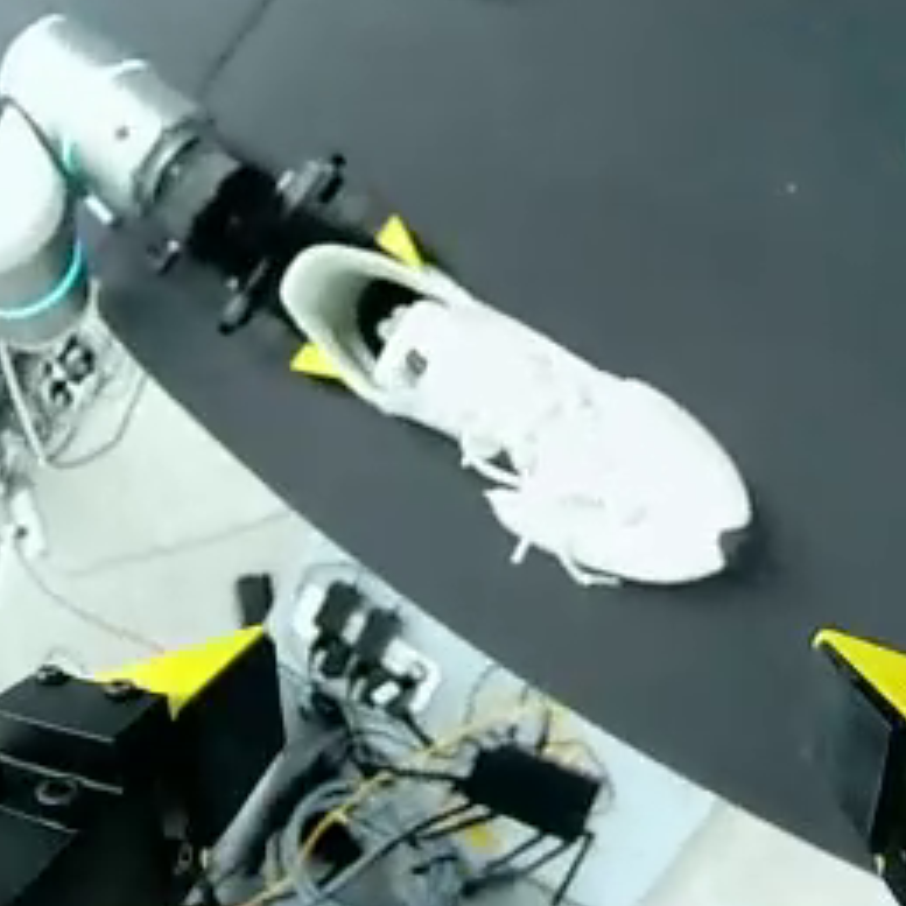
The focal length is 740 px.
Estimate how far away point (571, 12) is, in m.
0.512
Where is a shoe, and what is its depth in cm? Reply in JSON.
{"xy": [606, 477], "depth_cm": 36.4}
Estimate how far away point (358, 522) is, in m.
0.484
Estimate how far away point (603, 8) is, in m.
0.505
